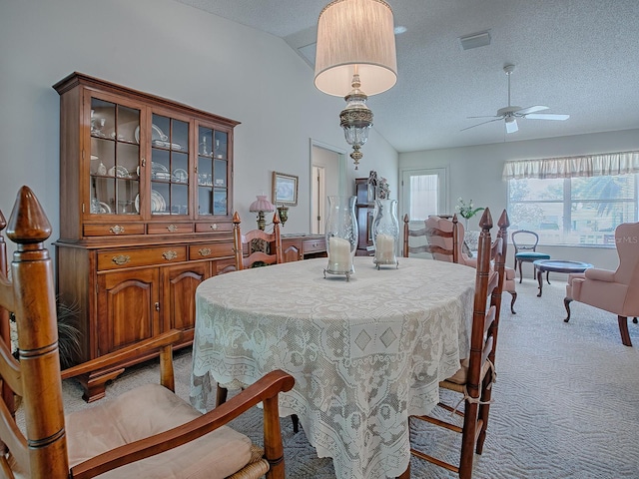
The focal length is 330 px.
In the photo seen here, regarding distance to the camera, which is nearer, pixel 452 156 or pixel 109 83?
pixel 109 83

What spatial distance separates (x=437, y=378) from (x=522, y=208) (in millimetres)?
6528

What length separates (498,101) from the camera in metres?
4.79

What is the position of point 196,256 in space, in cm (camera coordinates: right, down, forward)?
(-95, 13, 257)

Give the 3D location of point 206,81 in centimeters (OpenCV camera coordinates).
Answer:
(-107, -149, 314)

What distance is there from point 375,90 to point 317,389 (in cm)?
154

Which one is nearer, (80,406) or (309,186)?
(80,406)

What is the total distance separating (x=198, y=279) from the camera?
2576 mm

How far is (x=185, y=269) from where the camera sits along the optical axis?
248cm

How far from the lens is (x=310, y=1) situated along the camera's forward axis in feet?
10.00

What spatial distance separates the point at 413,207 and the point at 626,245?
456 centimetres

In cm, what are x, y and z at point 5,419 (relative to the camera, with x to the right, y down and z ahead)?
(-56, 32, 59)

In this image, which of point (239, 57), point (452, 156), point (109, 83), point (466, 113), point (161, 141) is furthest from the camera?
point (452, 156)

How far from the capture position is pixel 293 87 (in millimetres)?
4125

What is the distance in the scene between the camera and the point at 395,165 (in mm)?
7262

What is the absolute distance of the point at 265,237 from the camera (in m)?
2.02

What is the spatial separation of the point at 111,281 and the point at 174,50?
2.06 m

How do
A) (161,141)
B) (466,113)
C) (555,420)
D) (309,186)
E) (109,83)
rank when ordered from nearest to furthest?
(555,420), (109,83), (161,141), (309,186), (466,113)

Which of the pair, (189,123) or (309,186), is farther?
(309,186)

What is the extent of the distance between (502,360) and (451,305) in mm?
1868

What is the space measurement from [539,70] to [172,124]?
164 inches

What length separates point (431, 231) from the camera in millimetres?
2512

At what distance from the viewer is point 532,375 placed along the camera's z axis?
7.29 feet
